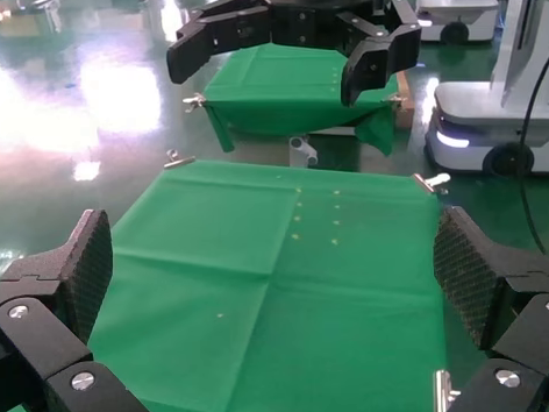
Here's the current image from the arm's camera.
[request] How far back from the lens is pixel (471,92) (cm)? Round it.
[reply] 201 cm from the camera.
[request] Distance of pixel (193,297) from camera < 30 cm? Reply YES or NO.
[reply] NO
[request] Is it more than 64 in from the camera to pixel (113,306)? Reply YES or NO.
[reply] NO
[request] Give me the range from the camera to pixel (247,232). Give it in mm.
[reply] About 896 mm.
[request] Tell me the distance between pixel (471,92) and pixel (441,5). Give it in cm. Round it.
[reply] I'd say 180 cm.
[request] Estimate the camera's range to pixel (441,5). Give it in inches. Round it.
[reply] 138 in.
